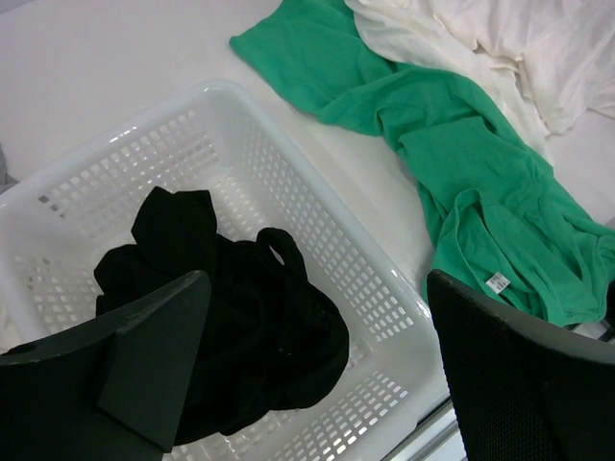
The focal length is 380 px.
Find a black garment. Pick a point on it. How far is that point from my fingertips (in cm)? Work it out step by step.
Where the fingertips would meet: at (314, 279), depth ≈ 14.9 cm
Black garment: at (274, 346), depth ≈ 32.8 cm
Ahead = object depth − fingertip depth = 32.8 − 14.9 = 17.9 cm
Right of the fingertips ≈ -3.4 cm
Down from the fingertips ≈ 8.2 cm
Total distance = √(ahead² + right² + down²) = √(17.9² + (-3.4)² + 8.2²) = 20.0 cm
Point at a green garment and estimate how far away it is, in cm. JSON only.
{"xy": [501, 216], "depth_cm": 38.8}
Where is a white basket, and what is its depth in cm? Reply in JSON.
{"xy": [209, 139], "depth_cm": 39.9}
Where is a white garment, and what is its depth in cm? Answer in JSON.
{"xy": [553, 42], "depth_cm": 42.4}
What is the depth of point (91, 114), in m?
0.47
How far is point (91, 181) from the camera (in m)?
0.35
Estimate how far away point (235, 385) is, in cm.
27.3
